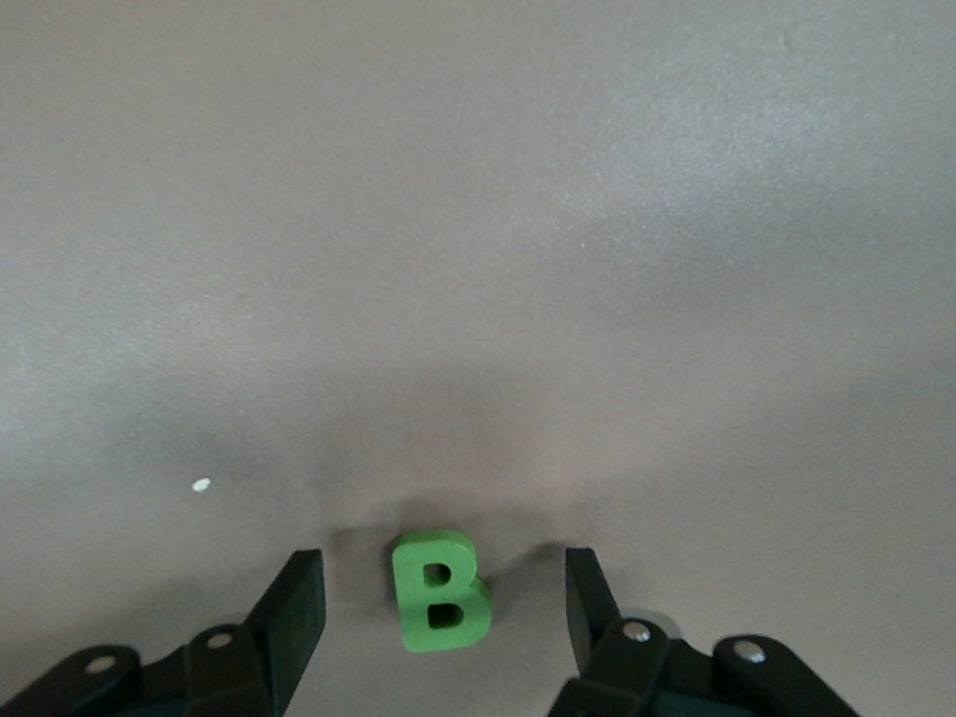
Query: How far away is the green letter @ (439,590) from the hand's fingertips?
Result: Around 1.0 cm, I'd say.
